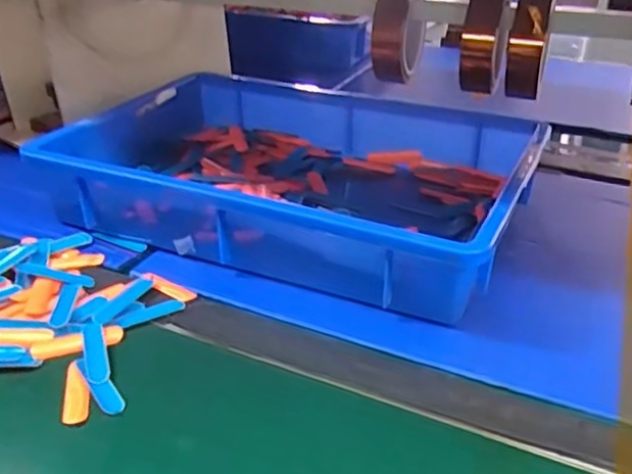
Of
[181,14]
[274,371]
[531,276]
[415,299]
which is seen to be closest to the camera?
[274,371]

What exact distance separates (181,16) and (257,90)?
0.435 ft

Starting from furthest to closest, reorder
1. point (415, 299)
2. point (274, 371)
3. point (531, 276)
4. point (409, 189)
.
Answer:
point (409, 189), point (531, 276), point (415, 299), point (274, 371)

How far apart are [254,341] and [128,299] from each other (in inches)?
4.58

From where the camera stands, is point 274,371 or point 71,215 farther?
point 71,215

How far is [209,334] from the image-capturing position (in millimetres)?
502

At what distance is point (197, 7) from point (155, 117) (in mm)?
172

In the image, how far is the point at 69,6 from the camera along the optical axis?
2.383 feet

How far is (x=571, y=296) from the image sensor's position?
0.563 m

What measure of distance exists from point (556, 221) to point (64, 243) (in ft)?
1.563

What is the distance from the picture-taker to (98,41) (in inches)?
29.72

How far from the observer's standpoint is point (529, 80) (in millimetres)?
606

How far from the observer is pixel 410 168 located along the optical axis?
0.734m

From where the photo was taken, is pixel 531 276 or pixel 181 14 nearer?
pixel 531 276

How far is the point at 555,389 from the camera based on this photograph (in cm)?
45.3

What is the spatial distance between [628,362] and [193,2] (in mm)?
682

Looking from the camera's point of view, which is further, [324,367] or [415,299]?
[415,299]

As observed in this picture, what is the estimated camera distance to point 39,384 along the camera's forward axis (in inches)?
18.05

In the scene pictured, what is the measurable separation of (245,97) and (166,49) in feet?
0.374

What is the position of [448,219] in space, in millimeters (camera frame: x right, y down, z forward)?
(129, -17, 640)

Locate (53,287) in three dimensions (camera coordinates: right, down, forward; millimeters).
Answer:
(-214, 41, 546)

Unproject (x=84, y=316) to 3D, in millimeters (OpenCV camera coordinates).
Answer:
(-178, 61, 514)

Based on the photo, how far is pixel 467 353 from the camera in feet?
1.607
